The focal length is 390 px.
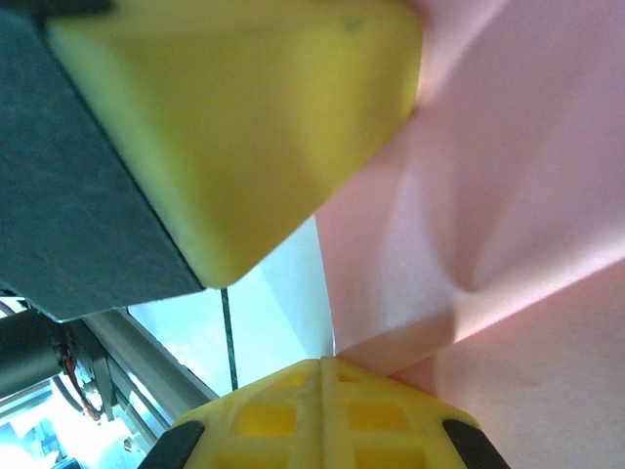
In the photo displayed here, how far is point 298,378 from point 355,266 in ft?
0.087

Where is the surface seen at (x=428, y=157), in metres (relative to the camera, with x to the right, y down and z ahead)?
(0.018, -0.013, 0.061)

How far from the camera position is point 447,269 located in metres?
0.064

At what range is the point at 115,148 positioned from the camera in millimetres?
31

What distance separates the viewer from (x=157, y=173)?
33 mm

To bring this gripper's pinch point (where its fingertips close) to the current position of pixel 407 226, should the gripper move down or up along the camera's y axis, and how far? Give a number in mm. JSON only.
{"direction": "up", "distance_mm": 37}

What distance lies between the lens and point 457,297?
0.064 meters

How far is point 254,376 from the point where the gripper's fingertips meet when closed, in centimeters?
3.8

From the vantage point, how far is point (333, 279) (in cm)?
8.5

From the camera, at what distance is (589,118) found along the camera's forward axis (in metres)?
0.045

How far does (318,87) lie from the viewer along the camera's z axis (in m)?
0.039

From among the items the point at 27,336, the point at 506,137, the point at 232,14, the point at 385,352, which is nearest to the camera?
the point at 232,14

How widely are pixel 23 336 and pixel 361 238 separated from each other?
339mm

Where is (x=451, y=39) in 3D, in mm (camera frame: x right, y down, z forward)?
(20, -28, 54)

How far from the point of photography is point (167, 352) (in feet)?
0.593

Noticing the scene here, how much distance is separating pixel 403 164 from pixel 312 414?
0.045 m

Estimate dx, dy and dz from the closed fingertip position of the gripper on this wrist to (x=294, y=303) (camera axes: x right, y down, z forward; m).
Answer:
(-0.007, -0.018, 0.004)

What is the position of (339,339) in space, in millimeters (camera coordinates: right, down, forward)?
(6, 23, 88)

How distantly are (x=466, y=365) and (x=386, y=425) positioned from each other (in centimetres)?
1.9

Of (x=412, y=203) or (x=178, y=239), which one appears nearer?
(x=178, y=239)

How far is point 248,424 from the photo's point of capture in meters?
0.071

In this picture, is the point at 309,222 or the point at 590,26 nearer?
the point at 590,26

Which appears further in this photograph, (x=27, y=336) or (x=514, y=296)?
(x=27, y=336)

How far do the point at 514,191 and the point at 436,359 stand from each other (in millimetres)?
34

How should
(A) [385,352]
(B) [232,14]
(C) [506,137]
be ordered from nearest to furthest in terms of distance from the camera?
(B) [232,14], (C) [506,137], (A) [385,352]

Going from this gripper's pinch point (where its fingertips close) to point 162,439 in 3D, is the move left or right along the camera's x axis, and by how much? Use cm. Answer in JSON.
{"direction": "left", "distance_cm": 2.6}
